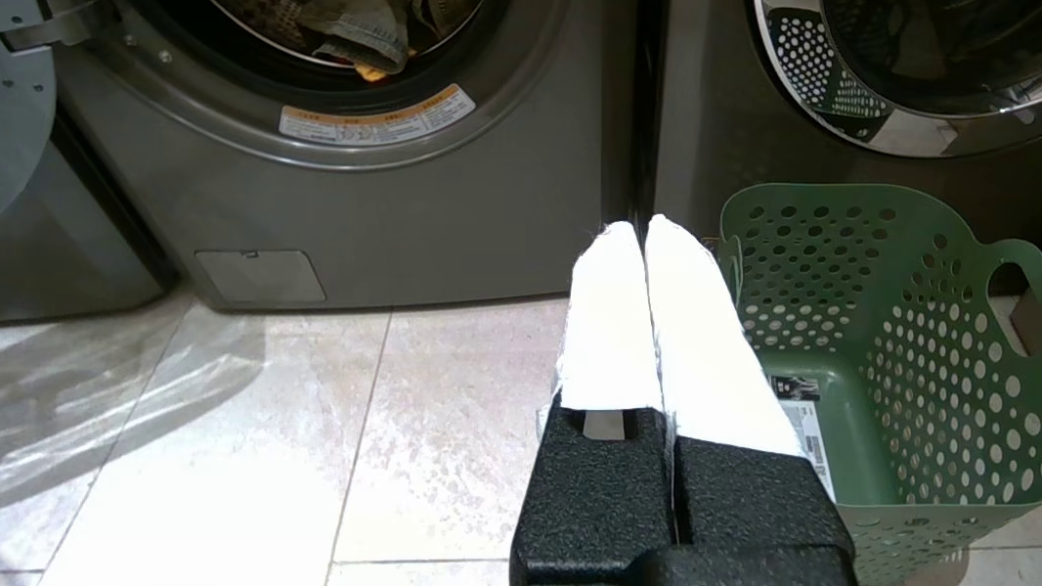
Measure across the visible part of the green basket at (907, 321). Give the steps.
True size ≈ 37.6 cm
Edge pixels: (842, 185), (1003, 522)
Size in pixels = √((1003 - 842)² + (522 - 185)²) = 373 px
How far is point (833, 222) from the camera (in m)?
0.750
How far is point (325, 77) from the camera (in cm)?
80.0
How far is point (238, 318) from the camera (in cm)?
100.6
